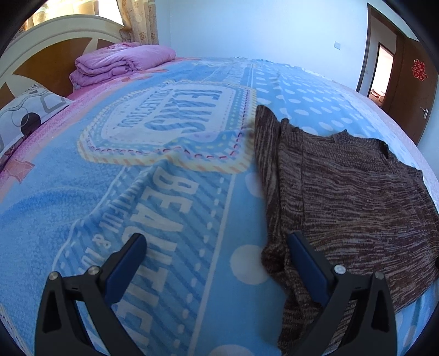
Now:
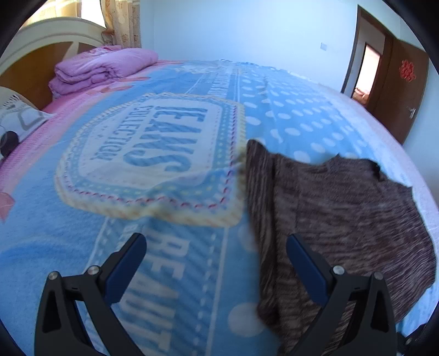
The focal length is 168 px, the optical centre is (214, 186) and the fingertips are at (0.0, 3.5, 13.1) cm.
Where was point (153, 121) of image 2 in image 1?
[172, 100]
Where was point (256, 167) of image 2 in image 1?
[264, 126]
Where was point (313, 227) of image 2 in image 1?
[319, 181]
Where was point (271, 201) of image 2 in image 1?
[276, 155]
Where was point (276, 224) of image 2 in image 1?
[280, 173]
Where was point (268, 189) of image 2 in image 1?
[274, 145]
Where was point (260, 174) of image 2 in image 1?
[267, 132]
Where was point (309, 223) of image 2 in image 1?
[314, 177]
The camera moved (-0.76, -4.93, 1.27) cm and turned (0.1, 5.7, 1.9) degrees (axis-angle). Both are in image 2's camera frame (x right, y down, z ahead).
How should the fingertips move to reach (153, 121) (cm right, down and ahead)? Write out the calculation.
In image 1: (172, 100)
Lens distortion: too large to triangulate
Estimated depth ≈ 26.4 cm
Right of the camera ≈ -10.7 cm
Down from the camera ≈ -11.3 cm
Offset = (right, down, depth) - fingertips = (-10.7, -11.3, 26.4) - (0.0, 3.5, 13.1) = (-10.7, -14.8, 13.3) cm
If I closed now, would that point be between the fingertips? no
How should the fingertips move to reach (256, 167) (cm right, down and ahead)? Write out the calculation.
In image 1: (264, 126)
Lens distortion: too large to triangulate
Estimated depth ≈ 17.2 cm
Right of the camera = (x - centre x) * depth / focal length = (256 - 214) * 17.2 / 168 = 4.3 cm
Down from the camera = (y - centre y) * depth / focal length = (167 - 186) * 17.2 / 168 = -1.9 cm
Offset = (right, down, depth) - fingertips = (4.3, -1.9, 17.2) - (0.0, 3.5, 13.1) = (4.3, -5.4, 4.1) cm
If I closed now, would that point be between the fingertips? no
